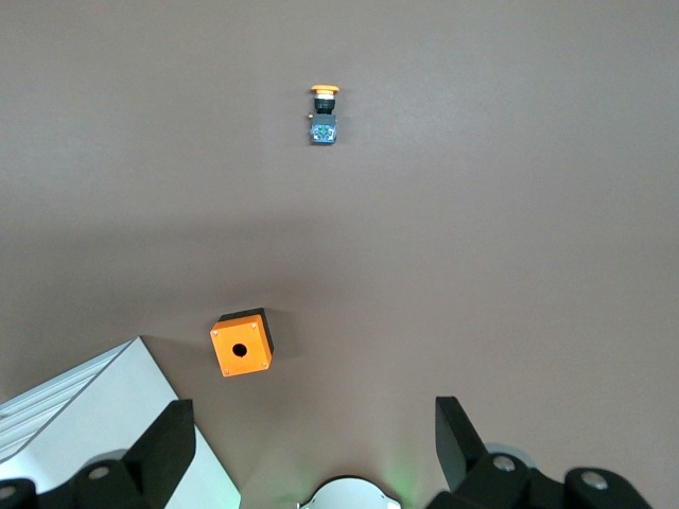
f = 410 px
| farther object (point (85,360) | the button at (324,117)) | point (85,360) |
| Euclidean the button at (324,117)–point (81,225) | 0.407 meters |
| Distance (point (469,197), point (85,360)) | 0.677 meters |
